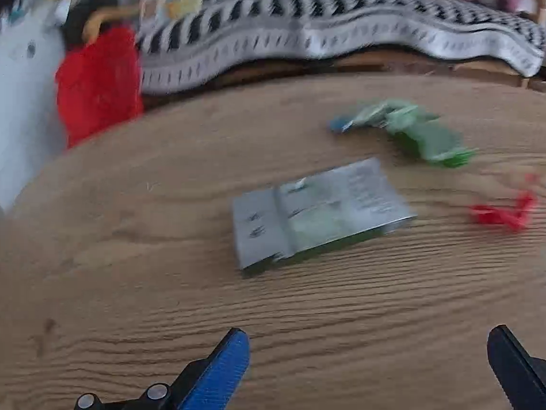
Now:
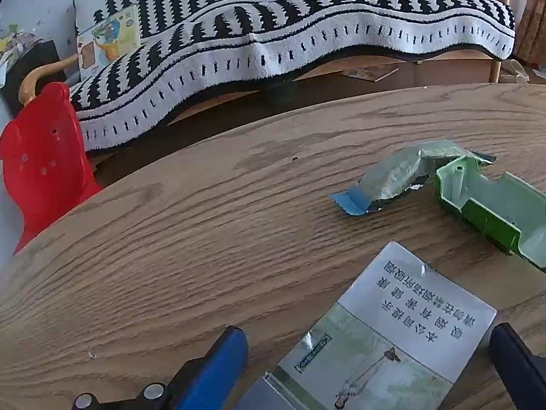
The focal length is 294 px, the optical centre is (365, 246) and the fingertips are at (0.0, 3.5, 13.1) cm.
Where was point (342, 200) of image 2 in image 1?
[333, 124]
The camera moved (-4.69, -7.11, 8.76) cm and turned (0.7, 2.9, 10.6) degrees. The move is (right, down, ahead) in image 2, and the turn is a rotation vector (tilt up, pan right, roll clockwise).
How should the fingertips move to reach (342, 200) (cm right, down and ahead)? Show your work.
In image 1: (333, 124)
Lens distortion: too large to triangulate
Depth by eye ≈ 15.0 cm
Right of the camera = (x - centre x) × depth / focal length = (342 - 365) × 15.0 / 294 = -1.2 cm
Down from the camera = (y - centre y) × depth / focal length = (200 - 246) × 15.0 / 294 = -2.3 cm
From the fingertips = (right, down, depth) - fingertips = (-1.2, -2.3, 15.0) - (0.0, 3.5, 13.1) = (-1.2, -5.8, 1.9) cm
Between the fingers? no
